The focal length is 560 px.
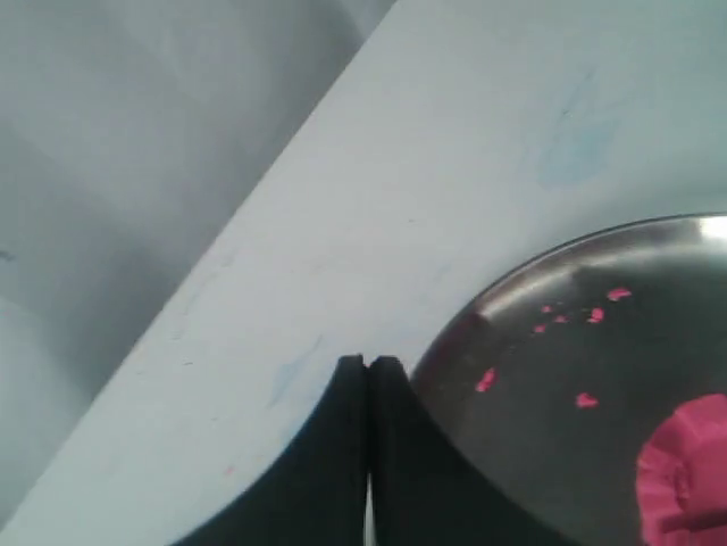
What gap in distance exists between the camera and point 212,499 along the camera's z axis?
12.81 inches

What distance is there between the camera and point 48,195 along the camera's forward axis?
0.45 metres

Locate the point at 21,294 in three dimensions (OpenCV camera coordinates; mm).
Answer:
(-268, 37, 444)

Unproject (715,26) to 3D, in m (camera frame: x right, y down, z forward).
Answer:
(0.228, -0.143, 0.365)

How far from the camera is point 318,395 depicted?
13.21 inches

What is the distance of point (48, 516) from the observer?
381 millimetres

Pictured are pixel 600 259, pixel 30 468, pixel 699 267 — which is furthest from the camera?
pixel 30 468

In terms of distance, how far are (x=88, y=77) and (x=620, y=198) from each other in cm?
40.6

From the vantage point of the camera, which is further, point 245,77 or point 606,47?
point 245,77

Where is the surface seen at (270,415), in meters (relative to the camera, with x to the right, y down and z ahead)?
(-0.056, 0.103, 0.344)

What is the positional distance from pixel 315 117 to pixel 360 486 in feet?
1.68

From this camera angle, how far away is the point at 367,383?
0.329 ft

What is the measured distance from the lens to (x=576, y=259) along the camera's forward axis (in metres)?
0.29

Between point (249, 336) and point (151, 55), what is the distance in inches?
10.57

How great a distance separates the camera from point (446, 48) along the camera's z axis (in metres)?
0.51

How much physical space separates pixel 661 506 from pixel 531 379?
0.09 meters

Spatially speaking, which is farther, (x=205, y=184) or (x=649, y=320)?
(x=205, y=184)

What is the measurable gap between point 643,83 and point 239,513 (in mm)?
380

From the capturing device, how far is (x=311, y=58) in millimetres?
624

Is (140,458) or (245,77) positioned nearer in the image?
(140,458)

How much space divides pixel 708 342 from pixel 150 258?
0.45 meters

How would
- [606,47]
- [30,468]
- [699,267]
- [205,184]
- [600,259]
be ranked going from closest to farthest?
[699,267] → [600,259] → [606,47] → [30,468] → [205,184]

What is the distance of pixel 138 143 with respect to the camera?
0.50m
